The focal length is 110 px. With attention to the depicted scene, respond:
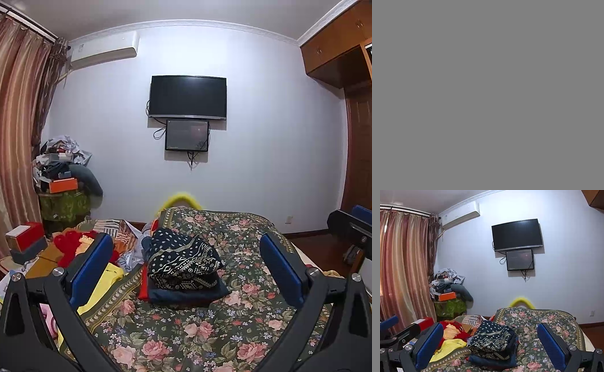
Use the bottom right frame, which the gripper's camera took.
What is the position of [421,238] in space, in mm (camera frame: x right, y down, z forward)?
(-1357, -873, 1768)

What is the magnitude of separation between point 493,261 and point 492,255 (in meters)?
0.094

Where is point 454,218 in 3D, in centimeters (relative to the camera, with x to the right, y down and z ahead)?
(-69.0, -120.0, 178.5)

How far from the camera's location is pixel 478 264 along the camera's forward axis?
184.6 cm

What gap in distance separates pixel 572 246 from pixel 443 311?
2.224 meters

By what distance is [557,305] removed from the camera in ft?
4.658

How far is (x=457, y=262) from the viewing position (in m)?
2.008

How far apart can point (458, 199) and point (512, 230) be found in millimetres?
1266

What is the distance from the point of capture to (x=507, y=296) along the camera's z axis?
1.707 meters

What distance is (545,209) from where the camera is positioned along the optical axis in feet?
4.271

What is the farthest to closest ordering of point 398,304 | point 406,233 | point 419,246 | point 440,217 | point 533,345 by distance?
point 440,217, point 419,246, point 406,233, point 398,304, point 533,345

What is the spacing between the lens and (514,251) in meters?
1.516

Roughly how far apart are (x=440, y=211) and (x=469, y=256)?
1337 millimetres

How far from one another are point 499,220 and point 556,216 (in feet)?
2.984

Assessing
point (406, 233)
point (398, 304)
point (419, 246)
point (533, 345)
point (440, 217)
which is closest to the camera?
point (533, 345)

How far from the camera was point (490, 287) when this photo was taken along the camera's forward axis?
5.925 feet

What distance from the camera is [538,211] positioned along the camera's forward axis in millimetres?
1356

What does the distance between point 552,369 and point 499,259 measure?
1.560 meters

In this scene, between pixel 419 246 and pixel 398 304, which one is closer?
pixel 398 304

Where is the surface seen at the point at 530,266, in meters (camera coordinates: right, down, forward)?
(0.525, -0.202, 1.455)

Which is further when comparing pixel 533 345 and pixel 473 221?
pixel 473 221

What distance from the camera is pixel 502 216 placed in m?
1.581
